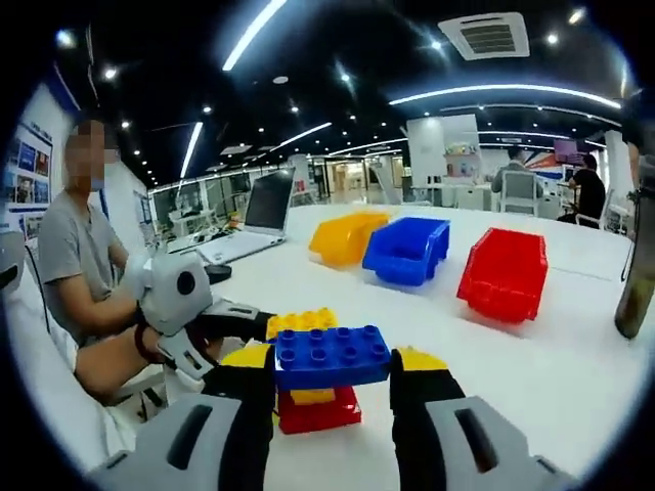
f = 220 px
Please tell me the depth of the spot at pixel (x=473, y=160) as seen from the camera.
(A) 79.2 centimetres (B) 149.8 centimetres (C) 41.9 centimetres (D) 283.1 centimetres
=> (D) 283.1 centimetres
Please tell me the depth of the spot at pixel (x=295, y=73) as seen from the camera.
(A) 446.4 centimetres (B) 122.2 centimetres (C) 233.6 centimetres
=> (C) 233.6 centimetres
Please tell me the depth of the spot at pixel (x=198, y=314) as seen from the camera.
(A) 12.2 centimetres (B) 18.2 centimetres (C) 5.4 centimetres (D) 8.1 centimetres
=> (B) 18.2 centimetres
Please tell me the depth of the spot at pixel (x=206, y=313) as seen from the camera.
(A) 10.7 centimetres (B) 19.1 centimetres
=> (B) 19.1 centimetres
